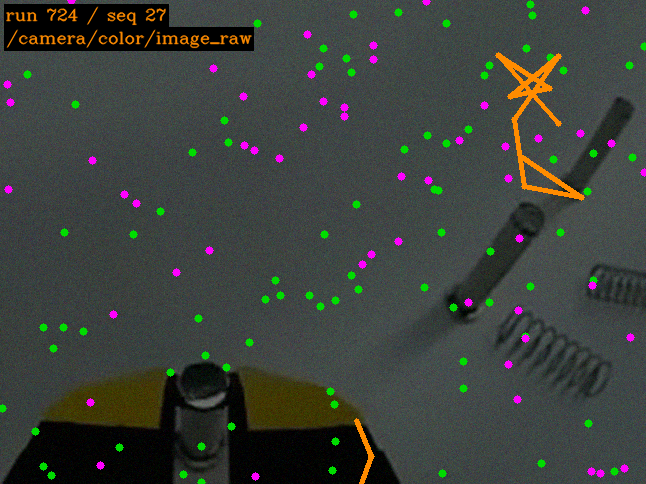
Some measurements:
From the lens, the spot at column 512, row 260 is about 17.8 cm away.
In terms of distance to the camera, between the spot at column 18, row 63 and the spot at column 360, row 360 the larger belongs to the spot at column 18, row 63.
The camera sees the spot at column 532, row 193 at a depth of 25.7 cm.
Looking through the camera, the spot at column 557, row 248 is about 23.9 cm away.
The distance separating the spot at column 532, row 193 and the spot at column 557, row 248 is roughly 3.4 cm.
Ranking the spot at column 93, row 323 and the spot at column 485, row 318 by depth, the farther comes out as the spot at column 485, row 318.
